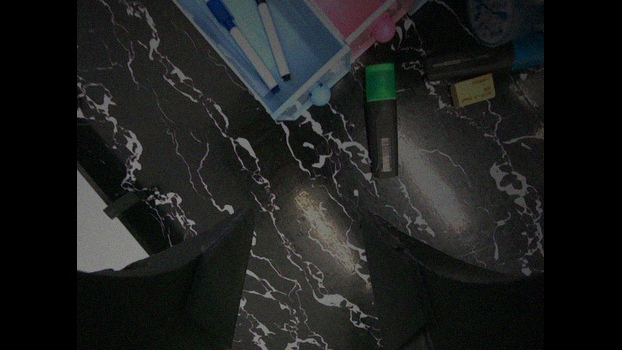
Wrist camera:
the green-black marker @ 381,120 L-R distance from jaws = Right by 7 cm.
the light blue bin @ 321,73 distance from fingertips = 11 cm.
